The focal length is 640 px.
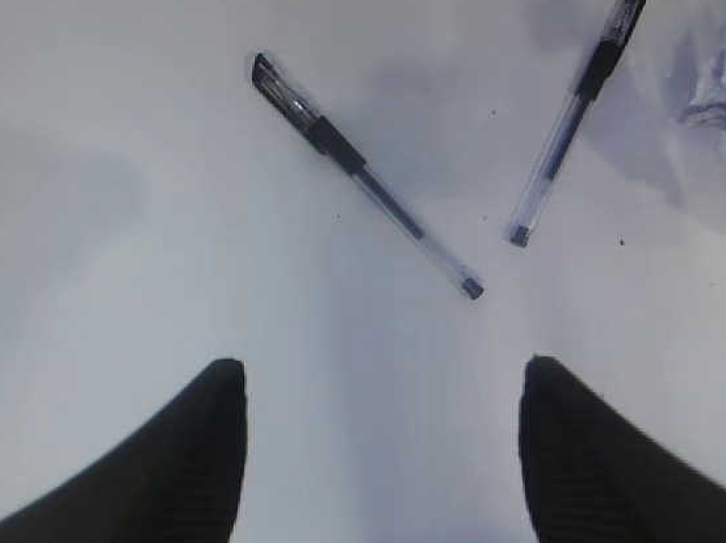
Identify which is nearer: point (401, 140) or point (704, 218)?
point (401, 140)

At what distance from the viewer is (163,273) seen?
29.0 cm

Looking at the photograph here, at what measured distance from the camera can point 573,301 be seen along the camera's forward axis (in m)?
0.323

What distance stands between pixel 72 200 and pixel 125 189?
0.022 m

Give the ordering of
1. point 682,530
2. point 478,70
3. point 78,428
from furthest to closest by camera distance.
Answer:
point 478,70
point 78,428
point 682,530

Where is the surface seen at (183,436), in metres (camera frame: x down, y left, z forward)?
(0.023, 0.025, 0.091)

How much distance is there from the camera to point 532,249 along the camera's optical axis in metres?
0.319

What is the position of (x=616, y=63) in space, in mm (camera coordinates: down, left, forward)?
(-104, -127, 318)

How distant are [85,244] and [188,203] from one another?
0.046 meters

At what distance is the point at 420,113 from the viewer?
308 millimetres

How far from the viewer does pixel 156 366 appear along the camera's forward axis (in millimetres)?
291

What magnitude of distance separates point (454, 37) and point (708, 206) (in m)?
0.159

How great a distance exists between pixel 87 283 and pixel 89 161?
5.3 cm

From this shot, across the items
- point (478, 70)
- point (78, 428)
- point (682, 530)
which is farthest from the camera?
point (478, 70)

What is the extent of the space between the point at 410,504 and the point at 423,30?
0.741ft

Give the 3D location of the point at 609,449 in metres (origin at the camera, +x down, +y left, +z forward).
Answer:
(0.023, -0.033, 0.087)

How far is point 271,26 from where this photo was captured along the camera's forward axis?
295 millimetres

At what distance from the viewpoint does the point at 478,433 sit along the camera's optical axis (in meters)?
0.316

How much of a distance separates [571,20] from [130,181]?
0.228 m

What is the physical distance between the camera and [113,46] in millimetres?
284

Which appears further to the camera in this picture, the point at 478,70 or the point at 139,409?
the point at 478,70

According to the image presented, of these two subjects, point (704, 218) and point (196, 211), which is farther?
point (704, 218)

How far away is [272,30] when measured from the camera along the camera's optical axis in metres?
0.295
